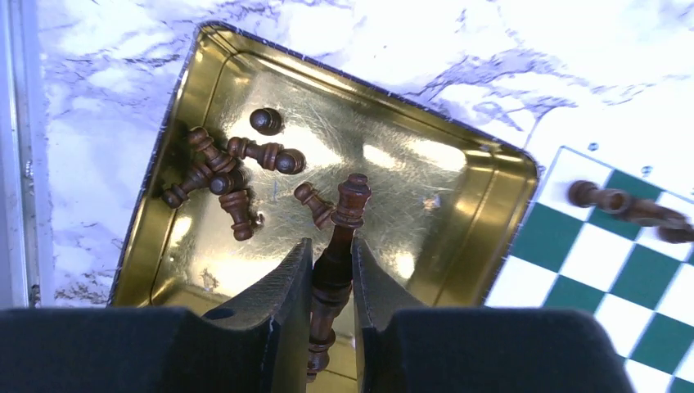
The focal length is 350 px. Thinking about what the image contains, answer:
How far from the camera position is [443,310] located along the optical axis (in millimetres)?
34

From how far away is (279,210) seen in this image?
8.46 inches

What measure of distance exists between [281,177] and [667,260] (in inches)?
10.01

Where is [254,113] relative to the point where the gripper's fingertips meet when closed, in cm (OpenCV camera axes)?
(-4.1, -6.3, 2.8)

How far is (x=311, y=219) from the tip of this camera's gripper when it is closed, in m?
0.070

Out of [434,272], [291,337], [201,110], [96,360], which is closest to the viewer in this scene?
[96,360]

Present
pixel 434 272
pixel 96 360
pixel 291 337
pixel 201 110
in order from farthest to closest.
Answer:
pixel 434 272, pixel 201 110, pixel 291 337, pixel 96 360

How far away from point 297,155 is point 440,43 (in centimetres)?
10.5

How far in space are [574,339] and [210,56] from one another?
7.31 inches

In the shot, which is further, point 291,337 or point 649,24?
point 649,24

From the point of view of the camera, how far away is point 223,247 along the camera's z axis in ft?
0.712

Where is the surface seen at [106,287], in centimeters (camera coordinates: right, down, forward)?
(-15.4, 5.5, 22.2)

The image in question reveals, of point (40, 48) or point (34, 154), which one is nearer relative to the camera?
point (40, 48)

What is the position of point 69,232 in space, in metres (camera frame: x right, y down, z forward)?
(-0.173, 0.019, 0.216)

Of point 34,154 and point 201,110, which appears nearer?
point 201,110

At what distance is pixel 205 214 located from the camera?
8.35 inches

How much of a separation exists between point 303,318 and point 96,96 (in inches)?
7.73

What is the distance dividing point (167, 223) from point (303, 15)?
0.464 ft

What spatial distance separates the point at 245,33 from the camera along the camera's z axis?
151 millimetres

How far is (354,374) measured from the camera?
234mm

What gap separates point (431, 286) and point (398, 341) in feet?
0.656

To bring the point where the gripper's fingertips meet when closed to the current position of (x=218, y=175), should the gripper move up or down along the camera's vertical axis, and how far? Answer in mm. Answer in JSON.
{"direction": "up", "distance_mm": 32}

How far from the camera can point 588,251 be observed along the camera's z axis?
0.226 meters

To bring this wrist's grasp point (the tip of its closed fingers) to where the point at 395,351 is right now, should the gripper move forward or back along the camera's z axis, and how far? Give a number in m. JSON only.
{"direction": "back", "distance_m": 0.113}

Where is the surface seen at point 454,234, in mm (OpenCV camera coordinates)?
(64, 21, 217)

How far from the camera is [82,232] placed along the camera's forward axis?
21.6 cm

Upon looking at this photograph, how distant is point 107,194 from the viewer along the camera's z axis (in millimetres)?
212
